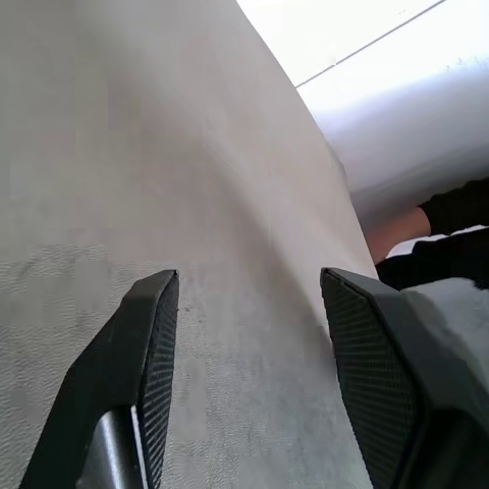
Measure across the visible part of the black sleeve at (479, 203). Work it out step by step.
True span ≈ 9.4 cm
Endpoints: (474, 180), (485, 225)
Apparent span = √((485 - 474)² + (225 - 180)²) = 46 px
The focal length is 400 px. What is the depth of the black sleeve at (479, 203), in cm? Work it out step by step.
Distance from the camera = focal length · true span / apparent span = 400 · 9.4 / 46 = 81.7 cm
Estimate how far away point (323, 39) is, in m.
0.644
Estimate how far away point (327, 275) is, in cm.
10.6
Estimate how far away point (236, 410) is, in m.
0.169
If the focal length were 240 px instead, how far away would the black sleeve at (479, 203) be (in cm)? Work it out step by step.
Distance from the camera = focal length · true span / apparent span = 240 · 9.4 / 46 = 49.0 cm
